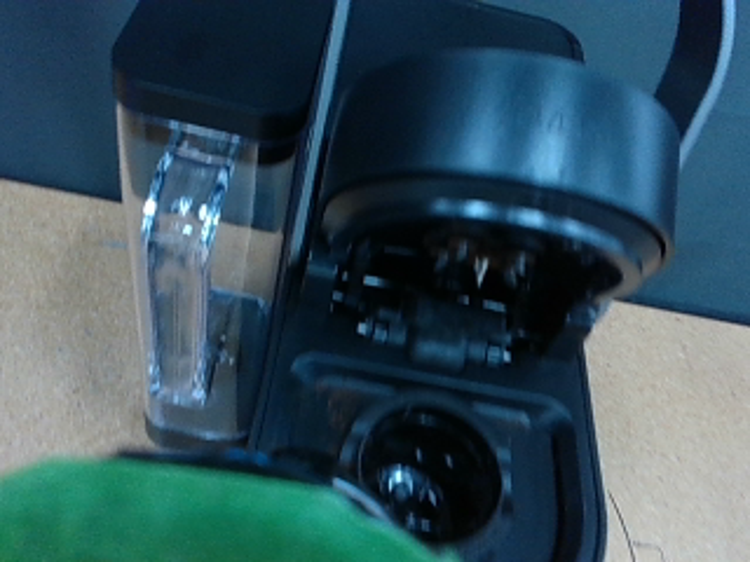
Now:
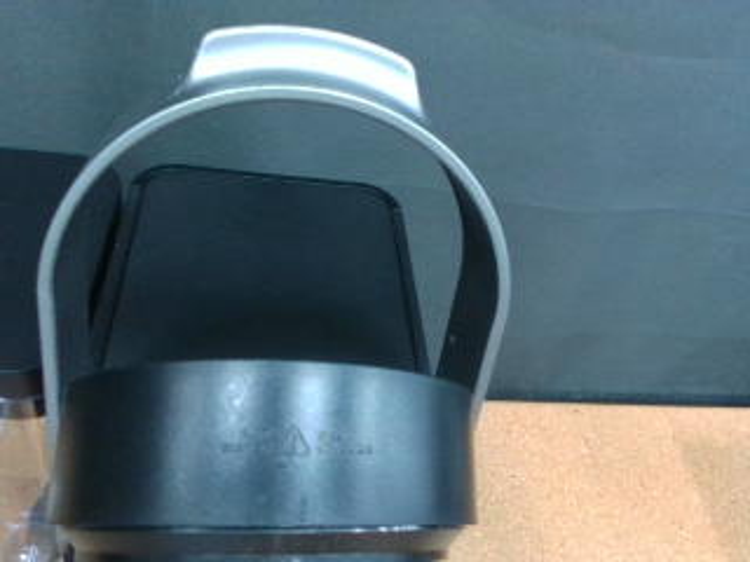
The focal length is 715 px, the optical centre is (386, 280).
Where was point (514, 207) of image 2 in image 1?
hidden
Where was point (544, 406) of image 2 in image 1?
[647, 310]
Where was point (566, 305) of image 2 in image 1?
[689, 211]
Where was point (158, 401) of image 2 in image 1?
[443, 73]
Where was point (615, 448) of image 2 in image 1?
[711, 358]
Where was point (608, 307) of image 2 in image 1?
[731, 220]
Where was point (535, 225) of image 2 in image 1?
hidden
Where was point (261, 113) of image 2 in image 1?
out of view
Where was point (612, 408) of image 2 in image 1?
[714, 323]
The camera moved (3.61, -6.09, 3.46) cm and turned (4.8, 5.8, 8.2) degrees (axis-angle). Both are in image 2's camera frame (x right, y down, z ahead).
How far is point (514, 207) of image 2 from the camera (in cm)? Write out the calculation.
Match in image 1: hidden, so can't triangulate
Depth by eye ≈ 55.0 cm
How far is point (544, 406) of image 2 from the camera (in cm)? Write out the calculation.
Match in image 1: (647, 310)
Lens distortion: small
Without the rotation = (647, 310) rotated by (-4.8, -5.8, -8.2) degrees = (575, 337)
Disparity in y = 337 − 406 = -69 px
Pixels from centre = 337 − 280 = 57 px
Depth = (focal length × move down − pixels from centre × move ahead) ÷ disparity = (715 × (-6.09) − 57 × 3.46) ÷ (-69) = (-4354.35 − 197.22) ÷ (-69) = -4551.57 ÷ (-69) = 66.0 cm
